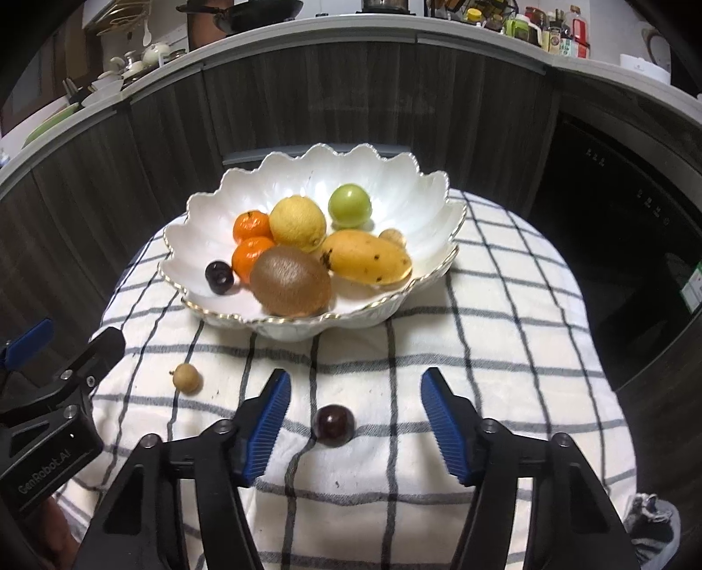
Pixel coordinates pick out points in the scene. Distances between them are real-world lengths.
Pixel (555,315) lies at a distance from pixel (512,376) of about 9.7 cm.
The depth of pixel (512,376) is 18.5 cm.
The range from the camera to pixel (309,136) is 66.5 cm.
